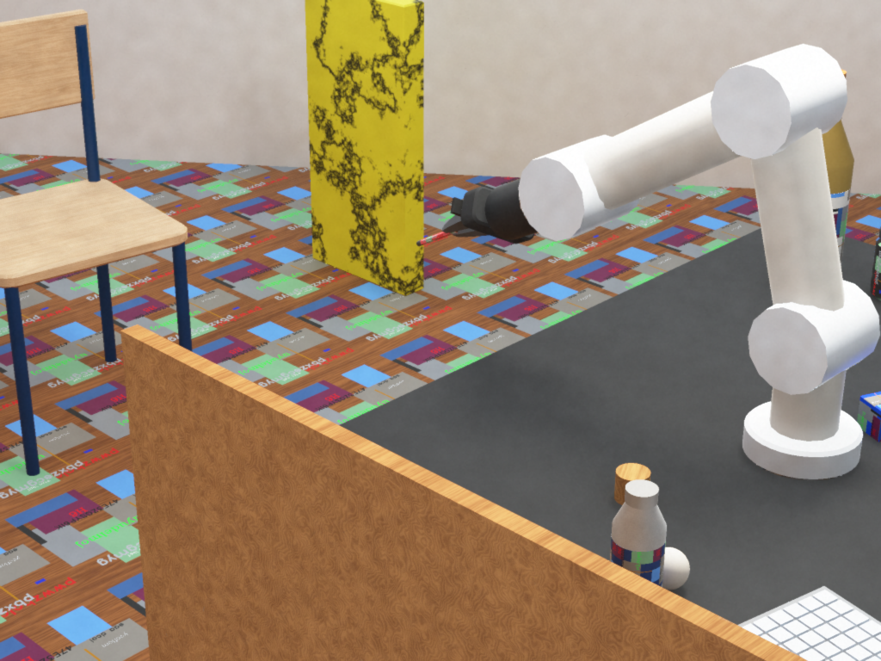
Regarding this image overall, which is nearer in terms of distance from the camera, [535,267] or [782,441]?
[782,441]

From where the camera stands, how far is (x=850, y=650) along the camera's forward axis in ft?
4.573

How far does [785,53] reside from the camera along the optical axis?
1608 millimetres

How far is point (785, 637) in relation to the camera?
4.626 ft

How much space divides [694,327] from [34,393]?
2.081 metres

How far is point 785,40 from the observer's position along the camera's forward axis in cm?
472.8

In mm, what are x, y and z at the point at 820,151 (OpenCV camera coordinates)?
(385, -182, 1611)

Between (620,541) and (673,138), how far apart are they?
1.522ft

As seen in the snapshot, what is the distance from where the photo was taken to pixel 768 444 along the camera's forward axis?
1.690 m

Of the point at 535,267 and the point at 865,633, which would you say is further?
the point at 535,267

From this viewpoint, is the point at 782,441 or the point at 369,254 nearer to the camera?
the point at 782,441

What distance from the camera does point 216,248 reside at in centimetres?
447.3

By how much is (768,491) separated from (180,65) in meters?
3.659

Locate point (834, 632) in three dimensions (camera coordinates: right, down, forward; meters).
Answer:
(0.351, 0.269, 1.417)

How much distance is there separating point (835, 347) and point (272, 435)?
599 mm

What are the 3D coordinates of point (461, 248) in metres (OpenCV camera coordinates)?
(0.060, -0.232, 4.484)

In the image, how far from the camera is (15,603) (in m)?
2.928

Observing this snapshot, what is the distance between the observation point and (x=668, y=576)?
1.482 m

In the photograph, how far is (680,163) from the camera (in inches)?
65.90

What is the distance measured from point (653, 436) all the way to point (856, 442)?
220mm

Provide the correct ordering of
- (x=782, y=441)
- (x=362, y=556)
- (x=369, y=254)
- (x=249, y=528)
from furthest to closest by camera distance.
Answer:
1. (x=369, y=254)
2. (x=782, y=441)
3. (x=249, y=528)
4. (x=362, y=556)

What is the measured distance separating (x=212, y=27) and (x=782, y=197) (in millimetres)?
3566

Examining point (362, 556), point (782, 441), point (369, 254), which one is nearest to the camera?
point (362, 556)
